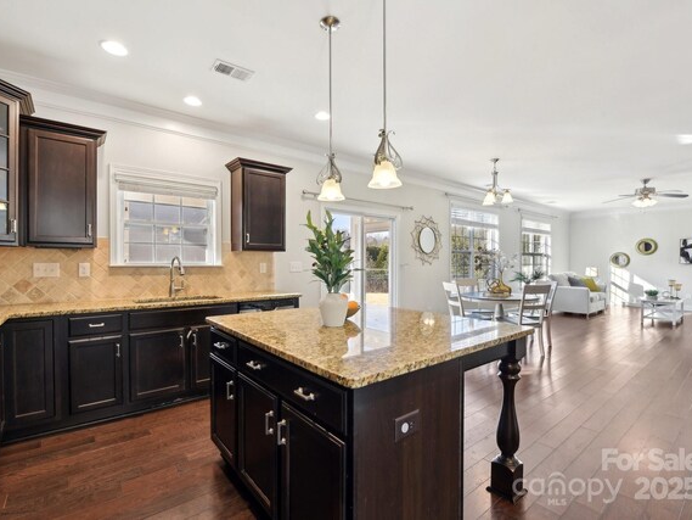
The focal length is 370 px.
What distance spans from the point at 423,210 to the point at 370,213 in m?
1.27

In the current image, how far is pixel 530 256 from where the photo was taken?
916 cm

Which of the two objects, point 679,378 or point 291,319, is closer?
point 291,319

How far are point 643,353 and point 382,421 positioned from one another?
5.14 m

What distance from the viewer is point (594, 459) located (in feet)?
7.47

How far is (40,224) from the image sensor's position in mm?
2736

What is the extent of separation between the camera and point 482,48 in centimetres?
250

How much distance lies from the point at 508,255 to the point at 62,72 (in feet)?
26.3

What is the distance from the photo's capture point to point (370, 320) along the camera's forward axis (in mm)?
2187

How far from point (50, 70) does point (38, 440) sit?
2730 mm

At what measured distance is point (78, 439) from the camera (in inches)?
100

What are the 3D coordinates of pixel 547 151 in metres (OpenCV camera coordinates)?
(2.66, -1.43, 4.90)

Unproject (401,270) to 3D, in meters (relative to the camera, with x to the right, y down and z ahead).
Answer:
(0.89, 0.18, 5.89)

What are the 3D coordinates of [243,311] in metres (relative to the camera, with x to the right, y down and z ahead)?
(-0.95, 0.48, 3.40)

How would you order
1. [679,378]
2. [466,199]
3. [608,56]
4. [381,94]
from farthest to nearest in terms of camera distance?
[466,199]
[679,378]
[381,94]
[608,56]

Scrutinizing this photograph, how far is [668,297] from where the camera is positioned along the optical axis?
7.41 metres

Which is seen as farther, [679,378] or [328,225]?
[679,378]

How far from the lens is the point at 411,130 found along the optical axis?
13.5ft

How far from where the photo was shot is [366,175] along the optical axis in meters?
5.45

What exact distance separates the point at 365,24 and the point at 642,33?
1.75m

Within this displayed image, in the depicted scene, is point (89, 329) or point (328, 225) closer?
point (328, 225)

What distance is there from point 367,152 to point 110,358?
12.2ft

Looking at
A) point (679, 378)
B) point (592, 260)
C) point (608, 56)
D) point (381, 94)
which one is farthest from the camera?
point (592, 260)
